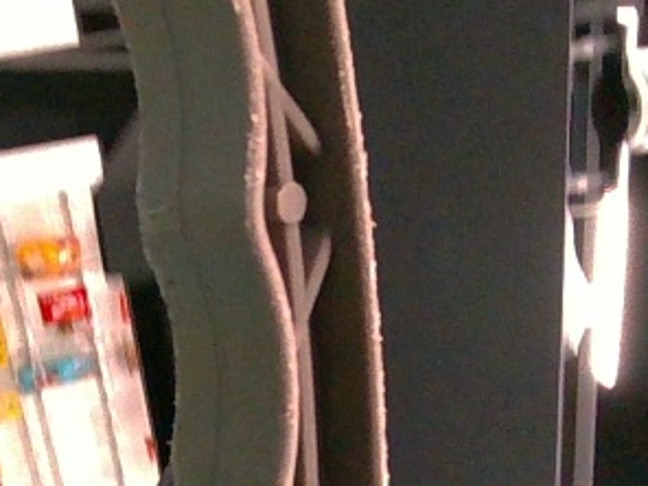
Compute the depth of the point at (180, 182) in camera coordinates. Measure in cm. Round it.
roughly 7 cm
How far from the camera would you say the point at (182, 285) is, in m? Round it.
roughly 0.07 m
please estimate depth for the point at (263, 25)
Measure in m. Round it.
roughly 0.07 m
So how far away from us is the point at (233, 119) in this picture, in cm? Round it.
roughly 6 cm
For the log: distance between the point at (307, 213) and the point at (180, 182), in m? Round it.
roughly 0.01 m
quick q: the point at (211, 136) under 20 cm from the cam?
yes
